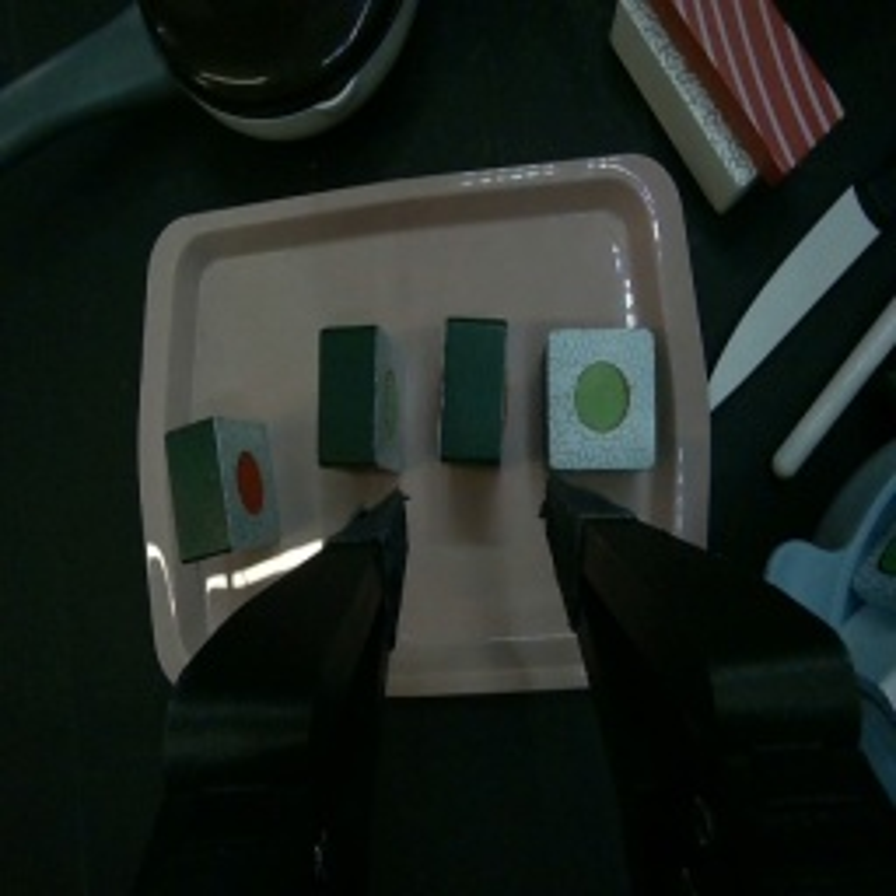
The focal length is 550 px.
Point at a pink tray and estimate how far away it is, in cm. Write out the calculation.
Pixel: (418, 246)
Opposite edges: (140, 457), (709, 413)
Apparent size = sqrt((709 - 140)**2 + (457 - 413)**2) = 571 px
True size ~ 21.7 cm
Distance from the camera = focal length * true size / apparent size = 550 * 21.7 / 571 = 20.9 cm
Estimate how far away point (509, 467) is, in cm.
20.6
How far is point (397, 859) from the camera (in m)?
0.202
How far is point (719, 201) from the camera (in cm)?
19.6
